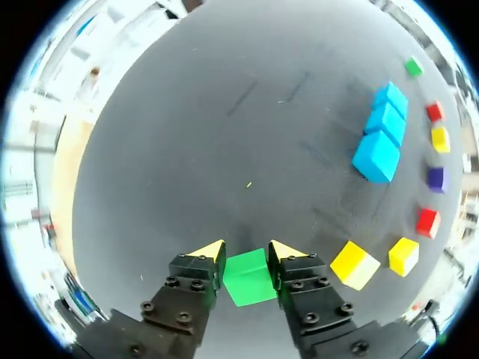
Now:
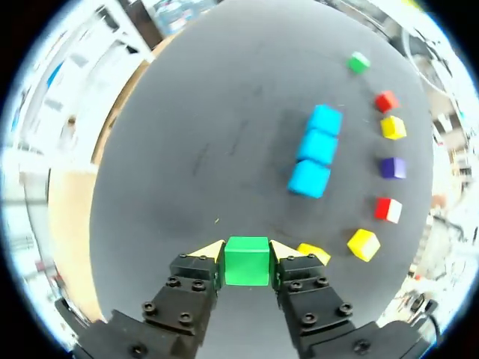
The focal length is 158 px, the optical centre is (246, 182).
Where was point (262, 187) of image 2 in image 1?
[320, 153]
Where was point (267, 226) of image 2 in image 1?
[316, 209]
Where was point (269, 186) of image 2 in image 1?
[328, 154]
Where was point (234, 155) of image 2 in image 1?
[291, 104]
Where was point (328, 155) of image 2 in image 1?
[399, 135]
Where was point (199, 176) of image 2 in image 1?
[237, 119]
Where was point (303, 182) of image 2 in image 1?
[377, 155]
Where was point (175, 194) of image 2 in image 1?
[196, 137]
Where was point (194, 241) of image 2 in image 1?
[207, 209]
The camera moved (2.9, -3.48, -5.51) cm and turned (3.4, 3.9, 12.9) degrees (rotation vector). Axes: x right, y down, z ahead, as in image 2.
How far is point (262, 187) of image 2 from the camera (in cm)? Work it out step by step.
Same point in image 1: (320, 153)
Lens distortion: too large to triangulate
Depth ≈ 17.9 cm
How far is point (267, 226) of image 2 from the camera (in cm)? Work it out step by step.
Same point in image 1: (316, 209)
Lens distortion: too large to triangulate
Depth ≈ 17.8 cm
